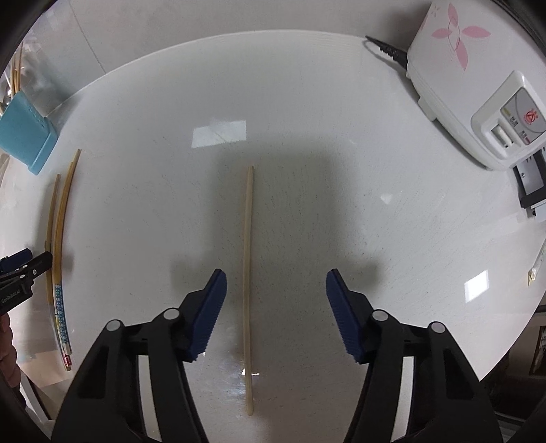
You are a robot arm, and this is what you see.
Question: Tell me the distance from the camera to the single pale chopstick seen at <247, 259>.
A. 27.9 centimeters
B. 14.2 centimeters
Answer: B

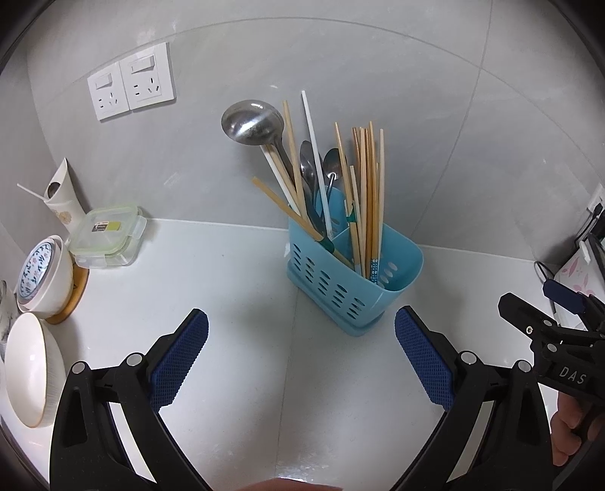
Question: Tell me the distance from the camera to the blue utensil caddy seen at <354, 281>.
A. 14.4 centimeters
B. 22.9 centimeters
C. 57.9 centimeters
D. 36.4 centimeters
Answer: B

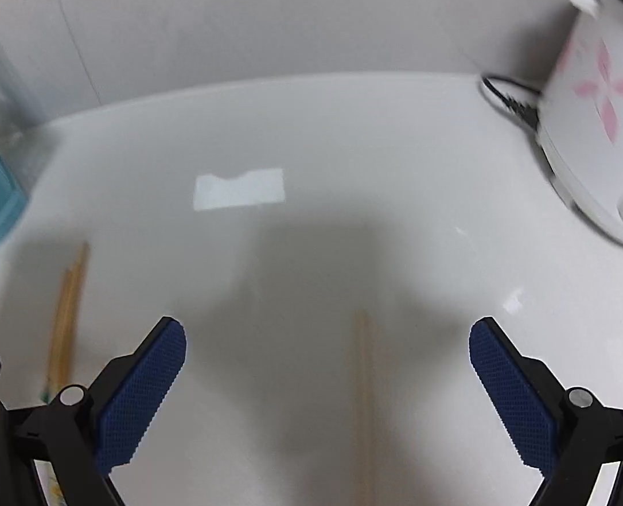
Question: Tell me the distance from the camera to the single chopstick seen at <363, 448>.
A. 19.3 centimeters
B. 38.0 centimeters
C. 9.8 centimeters
Answer: A

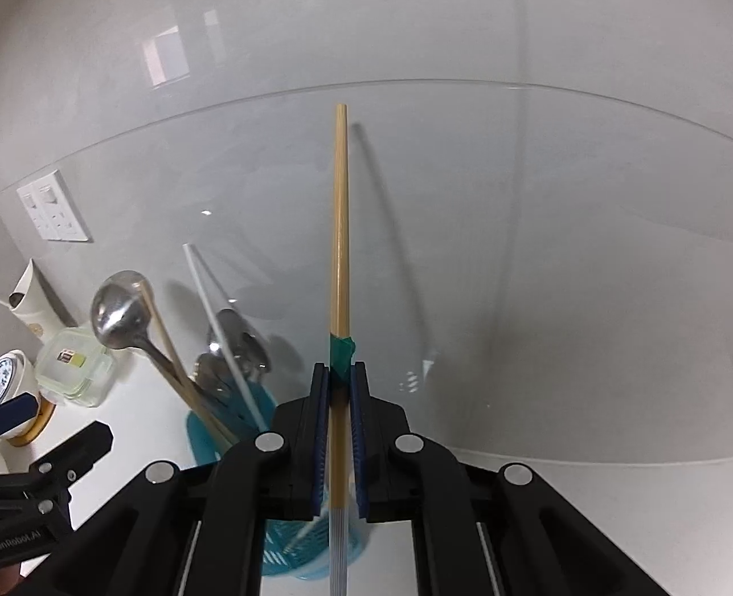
Question: Tell me the distance from the camera to the holder seen at <202, 441>.
A. 25.3 centimeters
B. 17.2 centimeters
Answer: A

